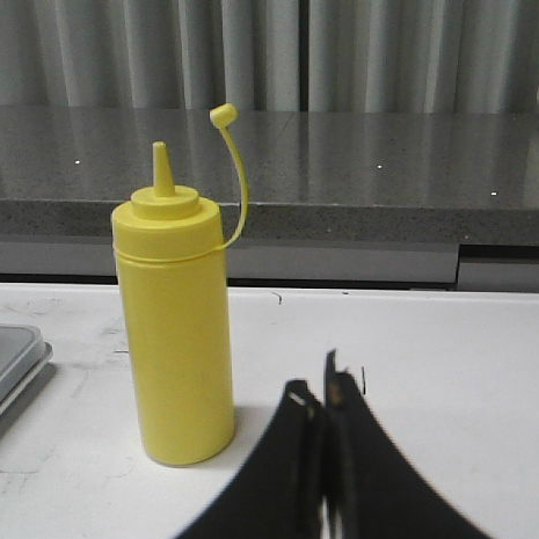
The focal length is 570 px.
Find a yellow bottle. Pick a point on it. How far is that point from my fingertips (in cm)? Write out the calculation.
Where the fingertips would meet: pixel (325, 421), depth ≈ 11.7 cm
Yellow bottle: pixel (168, 242), depth ≈ 30.8 cm
Ahead = object depth − fingertip depth = 30.8 − 11.7 = 19.1 cm
Right of the fingertips ≈ -8.0 cm
Down from the fingertips ≈ -4.4 cm
Straight-line distance = √(ahead² + right² + down²) = √(19.1² + (-8.0)² + (-4.4)²) = 21.2 cm
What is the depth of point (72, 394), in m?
0.439
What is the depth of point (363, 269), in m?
0.608
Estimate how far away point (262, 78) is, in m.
1.157
